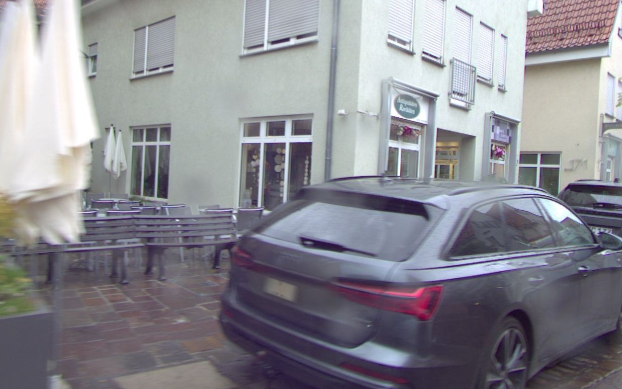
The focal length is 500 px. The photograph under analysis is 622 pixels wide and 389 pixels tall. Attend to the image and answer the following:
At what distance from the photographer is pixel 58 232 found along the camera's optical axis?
2.31 meters

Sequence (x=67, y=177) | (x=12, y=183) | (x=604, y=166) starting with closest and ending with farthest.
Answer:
1. (x=12, y=183)
2. (x=67, y=177)
3. (x=604, y=166)

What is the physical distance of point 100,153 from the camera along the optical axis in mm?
15216

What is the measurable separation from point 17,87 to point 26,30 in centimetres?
34

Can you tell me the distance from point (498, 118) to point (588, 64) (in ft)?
21.8

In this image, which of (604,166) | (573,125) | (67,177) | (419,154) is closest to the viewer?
(67,177)

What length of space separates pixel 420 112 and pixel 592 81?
10.2 metres

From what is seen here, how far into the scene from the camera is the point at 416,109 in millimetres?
10833

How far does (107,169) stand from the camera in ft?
46.1

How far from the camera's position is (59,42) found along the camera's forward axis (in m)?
2.24

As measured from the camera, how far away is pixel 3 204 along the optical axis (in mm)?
2131

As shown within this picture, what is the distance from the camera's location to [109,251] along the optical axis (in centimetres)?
620

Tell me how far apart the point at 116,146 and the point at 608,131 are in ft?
58.0

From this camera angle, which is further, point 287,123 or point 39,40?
point 287,123

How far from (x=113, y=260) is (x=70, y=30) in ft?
13.4

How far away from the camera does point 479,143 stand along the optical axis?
43.9 ft

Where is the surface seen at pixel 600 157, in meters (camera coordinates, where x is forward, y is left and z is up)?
(18.50, -9.88, 1.25)

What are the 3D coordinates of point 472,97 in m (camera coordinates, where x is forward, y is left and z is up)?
(12.98, -4.01, 2.35)

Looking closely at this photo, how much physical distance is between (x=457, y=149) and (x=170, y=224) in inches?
322

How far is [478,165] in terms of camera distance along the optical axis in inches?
529

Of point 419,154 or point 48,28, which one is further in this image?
point 419,154

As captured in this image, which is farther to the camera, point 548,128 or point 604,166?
point 604,166

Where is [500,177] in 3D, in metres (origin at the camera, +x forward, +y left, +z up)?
(14.86, -5.32, 0.49)
